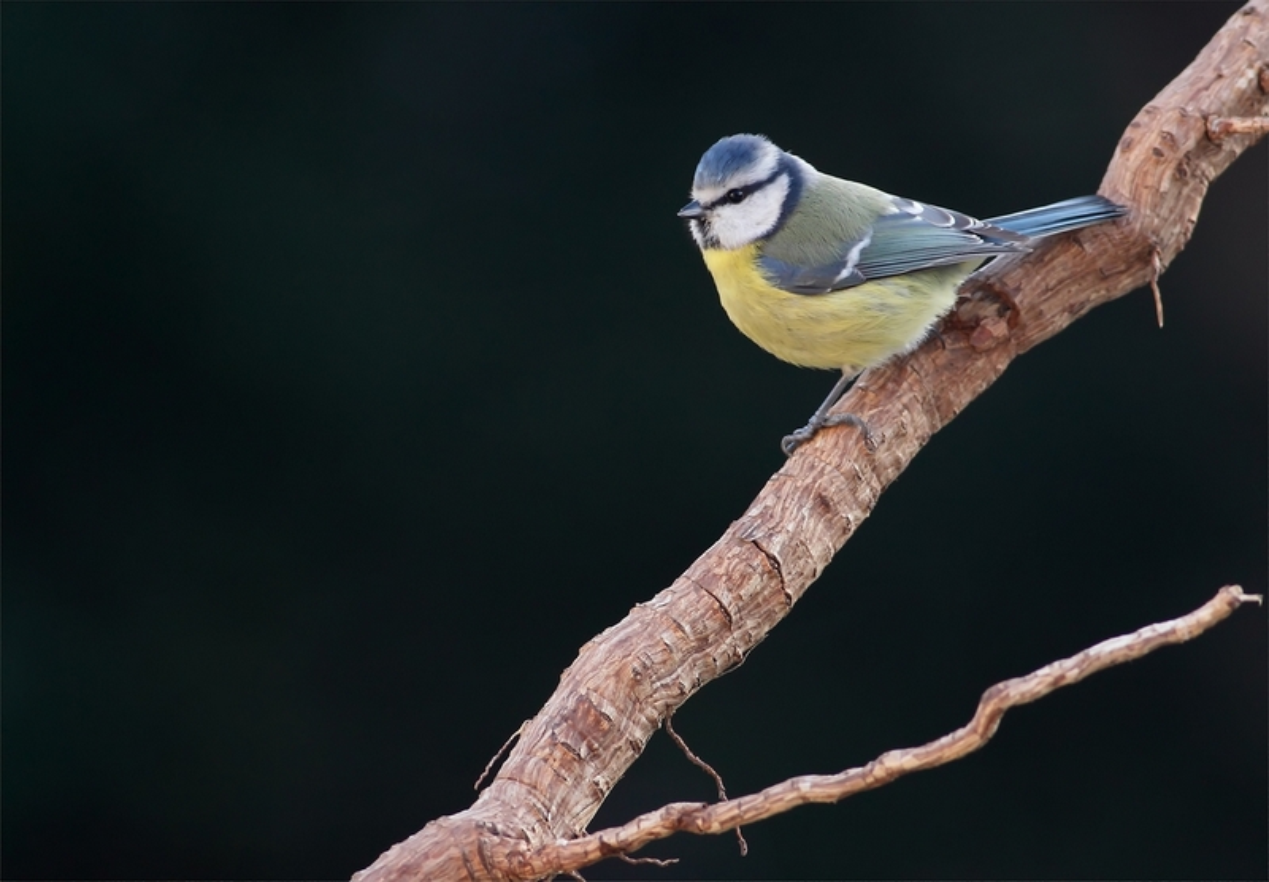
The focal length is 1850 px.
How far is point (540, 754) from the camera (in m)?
0.36
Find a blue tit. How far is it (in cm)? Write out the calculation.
Position in the image: (841, 259)
Endpoints: (701, 249), (1120, 214)
Size in the image = sqrt((1120 - 701)^2 + (249 - 214)^2) = 420 px
Physical size: about 10.2 cm
Depth = focal length * physical size / size in the image = 1850 * 10.2 / 420 = 44.9 cm
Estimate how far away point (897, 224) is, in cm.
45.4
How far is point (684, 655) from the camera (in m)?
0.37
